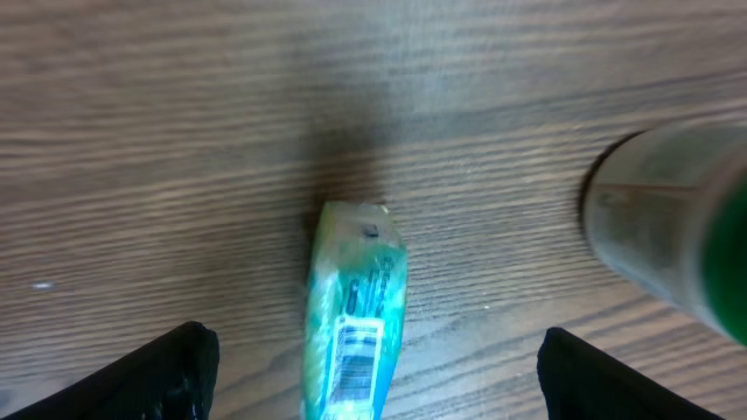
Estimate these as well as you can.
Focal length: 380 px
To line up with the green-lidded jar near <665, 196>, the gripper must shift right.
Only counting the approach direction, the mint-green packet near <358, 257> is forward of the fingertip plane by 0.9 inches.
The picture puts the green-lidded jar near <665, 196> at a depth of 4.7 inches.
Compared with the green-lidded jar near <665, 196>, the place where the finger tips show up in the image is lower.
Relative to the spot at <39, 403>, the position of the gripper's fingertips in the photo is higher.
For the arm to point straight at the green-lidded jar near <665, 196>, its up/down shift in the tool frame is 0.9 inches up.
